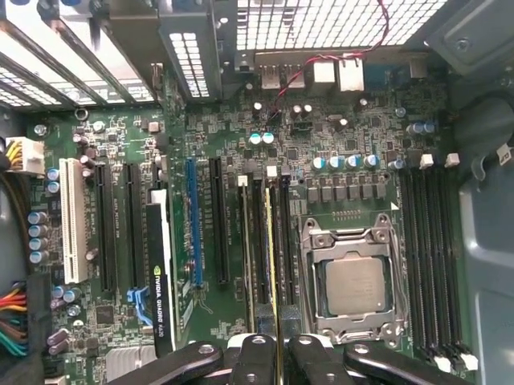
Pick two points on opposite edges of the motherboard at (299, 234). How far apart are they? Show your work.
True size ≈ 31.3 cm
Edge pixels: (34, 251), (456, 224)
Apparent size = √((456 − 34)² + (251 − 224)²) = 423 px
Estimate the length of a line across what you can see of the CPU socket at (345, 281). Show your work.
True size ≈ 7.6 cm
Edge pixels: (301, 284), (401, 279)
Apparent size = √((401 − 301)² + (284 − 279)²) = 100 px
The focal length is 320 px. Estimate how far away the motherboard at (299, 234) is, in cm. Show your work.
Depth = focal length × true size ÷ apparent size = 320 × 31.3 ÷ 423 = 23.7 cm
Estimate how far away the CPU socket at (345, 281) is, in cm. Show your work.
Depth = focal length × true size ÷ apparent size = 320 × 7.6 ÷ 100 = 24.3 cm
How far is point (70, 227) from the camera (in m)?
0.216
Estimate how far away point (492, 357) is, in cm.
22.7
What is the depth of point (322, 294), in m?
0.235
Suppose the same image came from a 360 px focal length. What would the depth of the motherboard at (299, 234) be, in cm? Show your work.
Depth = focal length × true size ÷ apparent size = 360 × 31.3 ÷ 423 = 26.6 cm
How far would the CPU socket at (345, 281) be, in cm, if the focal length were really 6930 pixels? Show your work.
Depth = focal length × true size ÷ apparent size = 6930 × 7.6 ÷ 100 = 526.7 cm
